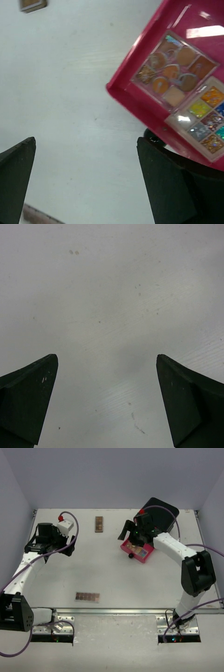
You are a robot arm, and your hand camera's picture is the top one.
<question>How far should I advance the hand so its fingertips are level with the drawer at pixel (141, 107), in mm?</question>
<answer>around 79 millimetres</answer>
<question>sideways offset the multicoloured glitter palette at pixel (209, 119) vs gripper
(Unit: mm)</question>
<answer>right 138 millimetres</answer>
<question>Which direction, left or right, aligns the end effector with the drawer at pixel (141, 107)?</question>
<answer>right</answer>
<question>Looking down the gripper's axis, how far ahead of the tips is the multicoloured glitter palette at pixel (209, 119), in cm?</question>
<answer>around 4.7 centimetres</answer>
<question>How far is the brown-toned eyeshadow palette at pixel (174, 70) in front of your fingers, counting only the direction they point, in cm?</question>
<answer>around 9.3 centimetres</answer>
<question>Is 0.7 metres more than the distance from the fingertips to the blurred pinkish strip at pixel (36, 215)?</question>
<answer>yes</answer>
